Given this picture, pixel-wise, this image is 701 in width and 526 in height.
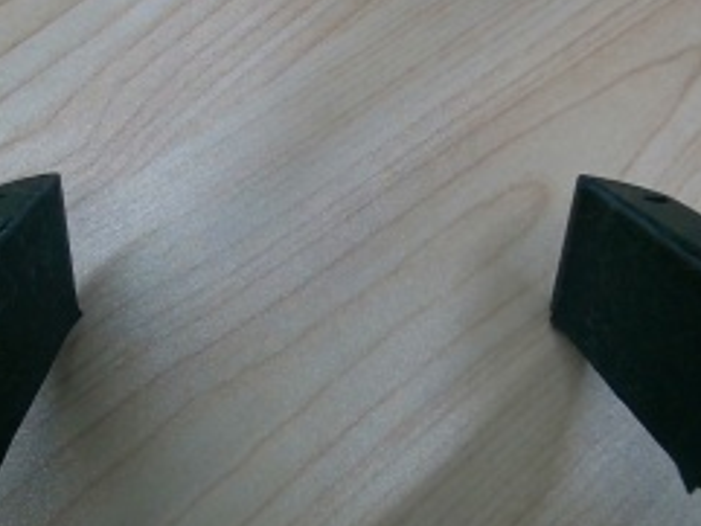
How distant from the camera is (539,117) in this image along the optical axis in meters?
0.120

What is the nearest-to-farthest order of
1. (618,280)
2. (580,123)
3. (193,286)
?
(618,280) → (193,286) → (580,123)

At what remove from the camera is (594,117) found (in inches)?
4.77

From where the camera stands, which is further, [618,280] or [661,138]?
[661,138]

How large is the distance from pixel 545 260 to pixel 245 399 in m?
0.054

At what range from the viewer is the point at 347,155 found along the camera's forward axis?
4.41 inches

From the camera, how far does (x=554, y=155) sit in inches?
4.60

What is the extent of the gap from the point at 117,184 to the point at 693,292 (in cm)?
8.5

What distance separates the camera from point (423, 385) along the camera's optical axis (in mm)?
98

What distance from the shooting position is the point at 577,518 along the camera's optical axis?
94 mm

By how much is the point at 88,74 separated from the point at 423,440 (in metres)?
0.087

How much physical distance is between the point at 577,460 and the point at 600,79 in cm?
7.1

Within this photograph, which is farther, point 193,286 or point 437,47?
point 437,47

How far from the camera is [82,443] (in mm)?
89

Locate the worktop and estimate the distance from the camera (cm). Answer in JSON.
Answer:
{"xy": [271, 65], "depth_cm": 11.8}

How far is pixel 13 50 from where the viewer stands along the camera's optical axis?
0.369 ft

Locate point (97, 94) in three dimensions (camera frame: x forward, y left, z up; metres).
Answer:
(0.111, 0.047, 0.031)

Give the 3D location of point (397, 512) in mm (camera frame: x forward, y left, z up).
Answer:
(91, -6, -35)
